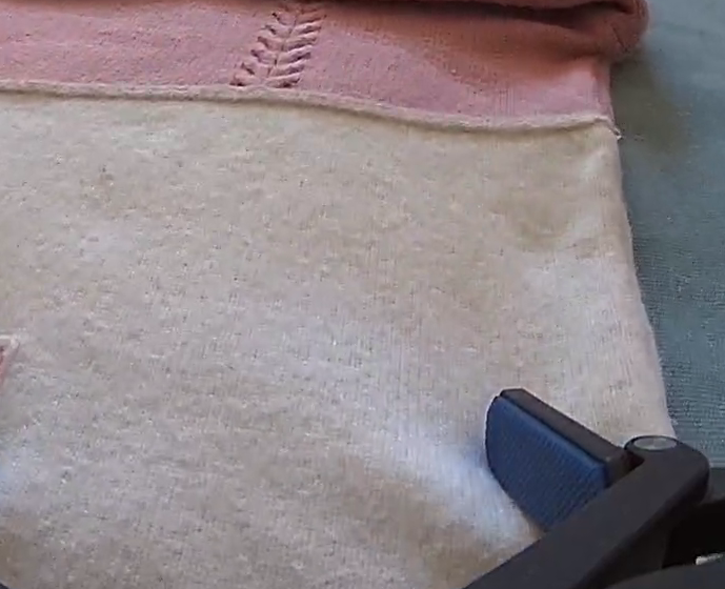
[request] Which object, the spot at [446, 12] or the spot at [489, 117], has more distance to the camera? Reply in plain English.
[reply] The spot at [446, 12] is more distant.
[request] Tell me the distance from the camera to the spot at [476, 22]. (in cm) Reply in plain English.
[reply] 27.5 cm from the camera.
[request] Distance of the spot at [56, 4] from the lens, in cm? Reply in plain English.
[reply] Roughly 28.9 cm.
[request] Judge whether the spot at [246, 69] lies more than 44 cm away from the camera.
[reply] No
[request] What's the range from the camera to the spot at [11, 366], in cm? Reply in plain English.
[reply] 15.3 cm or so.
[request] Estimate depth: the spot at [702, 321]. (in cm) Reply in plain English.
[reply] 18.7 cm from the camera.
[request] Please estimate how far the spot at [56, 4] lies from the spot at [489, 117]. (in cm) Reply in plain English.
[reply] About 18.5 cm, straight-line.
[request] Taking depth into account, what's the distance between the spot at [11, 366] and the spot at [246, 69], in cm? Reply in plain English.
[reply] About 13.2 cm.
